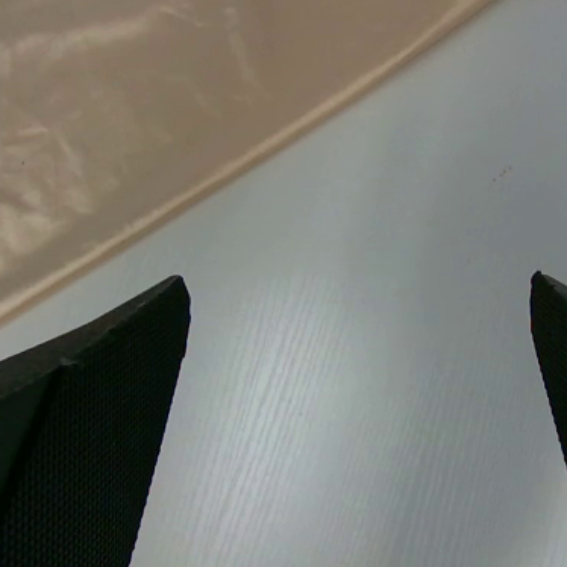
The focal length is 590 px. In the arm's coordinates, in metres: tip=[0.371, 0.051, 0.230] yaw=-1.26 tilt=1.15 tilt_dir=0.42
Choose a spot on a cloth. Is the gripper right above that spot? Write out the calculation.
Cloth: pixel (143, 58)
Where the gripper would land: (445, 334)
Error right in the picture ≈ -0.224 m
Error up in the picture ≈ 0.214 m
Picture right, in the arm's axes = (cos(yaw), sin(yaw)) = (cos(-1.26), sin(-1.26)) = (0.306, -0.952)
Picture up, in the arm's axes = (-sin(yaw), cos(yaw)) = (0.952, 0.306)
Move = error right * picture right + error up * picture up = -0.224 * (0.306, -0.952) + 0.214 * (0.952, 0.306) = (0.135, 0.279) m
Goal = tip + move = (0.371, 0.051) + (0.135, 0.279) = (0.506, 0.330) m
Length of the move = sqrt(0.135^2 + 0.279^2) = 0.310 m
Lined up (within 0.02 m)? 0.310 >= 0.02, so no
